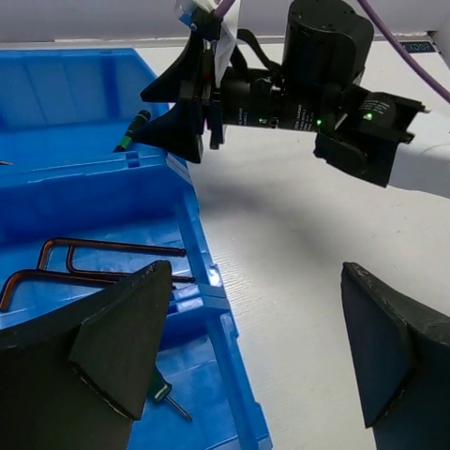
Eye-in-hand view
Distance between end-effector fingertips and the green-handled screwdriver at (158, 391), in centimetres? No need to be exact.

28 centimetres.

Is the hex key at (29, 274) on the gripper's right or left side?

Left.

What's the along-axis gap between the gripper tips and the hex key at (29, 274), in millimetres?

129 millimetres.

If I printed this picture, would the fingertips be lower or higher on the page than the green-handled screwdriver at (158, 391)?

Higher.

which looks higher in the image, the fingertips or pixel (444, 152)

Pixel (444, 152).

